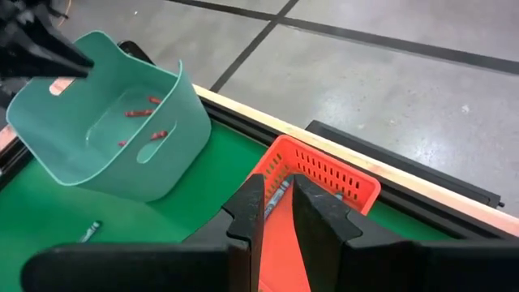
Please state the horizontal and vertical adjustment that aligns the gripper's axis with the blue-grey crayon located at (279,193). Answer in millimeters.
14 mm to the right; 103 mm down
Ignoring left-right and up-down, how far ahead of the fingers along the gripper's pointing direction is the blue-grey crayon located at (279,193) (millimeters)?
166 mm
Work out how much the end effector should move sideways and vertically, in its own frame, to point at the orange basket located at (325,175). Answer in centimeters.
6.0 cm to the right; 7.2 cm down
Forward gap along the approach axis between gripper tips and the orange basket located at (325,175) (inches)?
5.9 in
